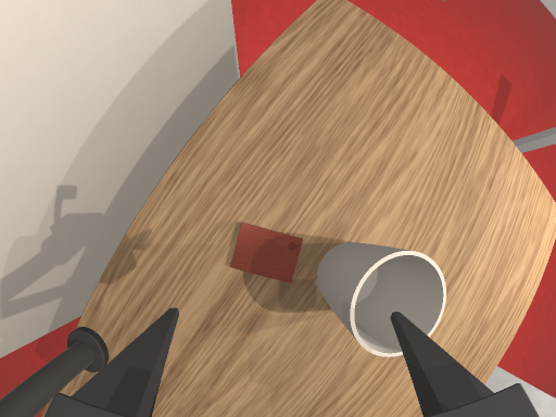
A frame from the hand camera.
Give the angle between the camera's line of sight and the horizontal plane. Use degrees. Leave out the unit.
85

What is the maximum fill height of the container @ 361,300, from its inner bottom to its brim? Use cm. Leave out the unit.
18

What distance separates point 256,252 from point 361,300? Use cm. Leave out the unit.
19

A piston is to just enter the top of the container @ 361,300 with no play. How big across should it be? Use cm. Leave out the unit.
11

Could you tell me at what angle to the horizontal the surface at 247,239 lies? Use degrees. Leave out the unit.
0

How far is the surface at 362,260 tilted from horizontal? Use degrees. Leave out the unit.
90

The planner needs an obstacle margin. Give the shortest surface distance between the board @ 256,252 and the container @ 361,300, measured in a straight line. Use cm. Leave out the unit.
4

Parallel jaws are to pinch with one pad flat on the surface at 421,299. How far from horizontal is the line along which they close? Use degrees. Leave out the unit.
0

